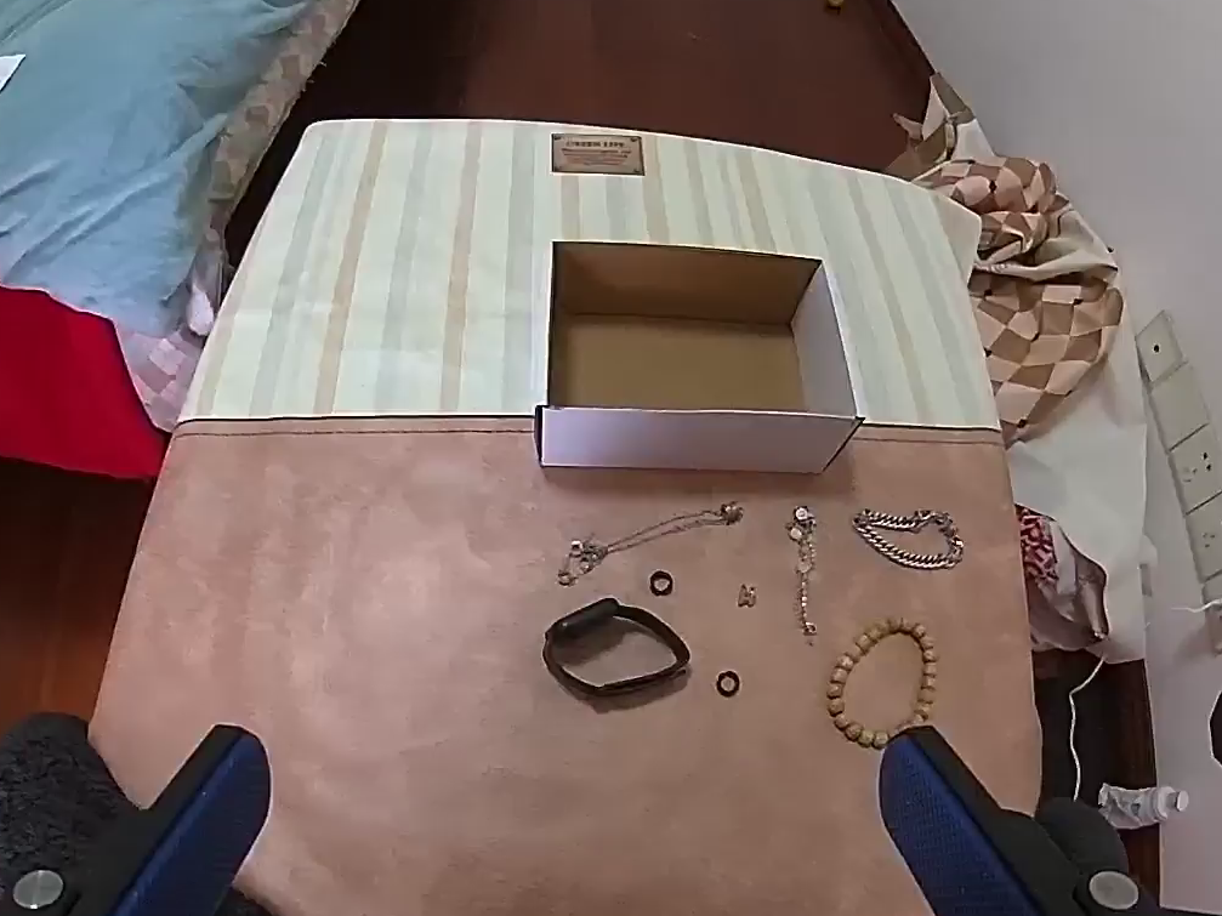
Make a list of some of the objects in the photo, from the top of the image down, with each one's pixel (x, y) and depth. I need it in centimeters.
checkered blanket: [1049, 305], 80.1 cm
white cardboard box: [661, 357], 47.9 cm
silver necklace: [873, 525], 44.1 cm
silver necklace: [581, 557], 42.5 cm
black ring: [573, 626], 38.5 cm
clear plastic bottle: [1124, 808], 69.4 cm

